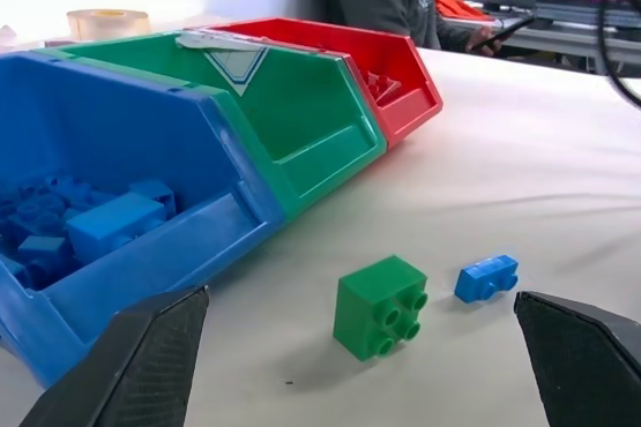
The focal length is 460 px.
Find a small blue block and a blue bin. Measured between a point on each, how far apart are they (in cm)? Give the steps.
Small blue block: at (102, 230), depth ≈ 16.2 cm
Blue bin: at (43, 117), depth ≈ 25.5 cm
Gap in the image plane ≈ 11.0 cm
Depth gap = 25.5 - 16.2 = 9.3 cm
Straight-line distance = √(gap in the image plane² + depth gap²) = √(11.0² + 9.3²) = 14.4 cm
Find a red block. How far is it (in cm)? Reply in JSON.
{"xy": [394, 88], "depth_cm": 33.9}
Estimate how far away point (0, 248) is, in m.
0.210
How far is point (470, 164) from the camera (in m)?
0.355
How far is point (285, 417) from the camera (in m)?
0.159
